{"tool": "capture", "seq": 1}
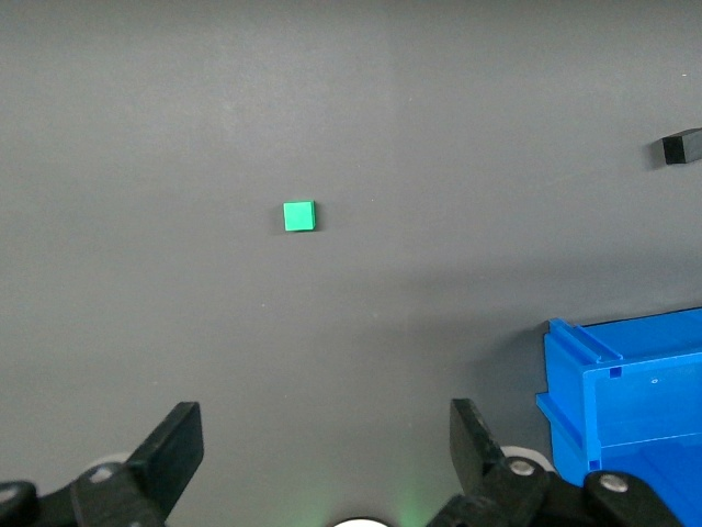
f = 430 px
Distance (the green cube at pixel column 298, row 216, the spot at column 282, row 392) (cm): 26.6
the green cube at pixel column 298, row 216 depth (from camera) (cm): 54.8
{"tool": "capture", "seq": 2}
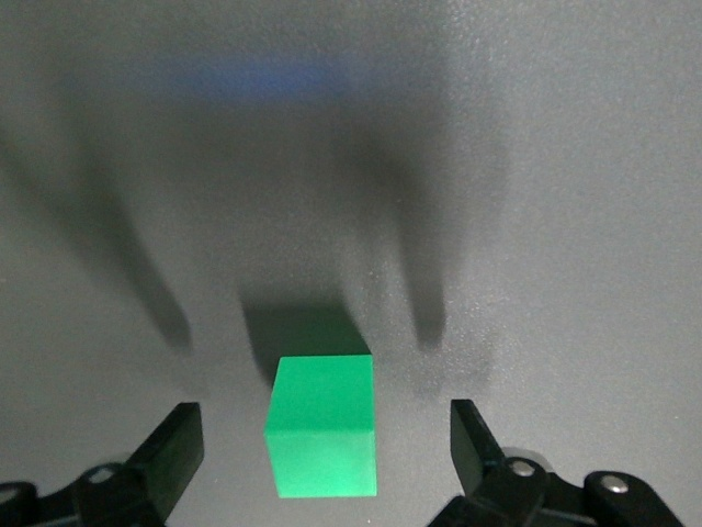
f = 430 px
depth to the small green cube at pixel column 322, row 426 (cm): 13.3
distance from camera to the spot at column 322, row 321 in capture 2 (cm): 15.1
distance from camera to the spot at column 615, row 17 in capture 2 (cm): 10.3
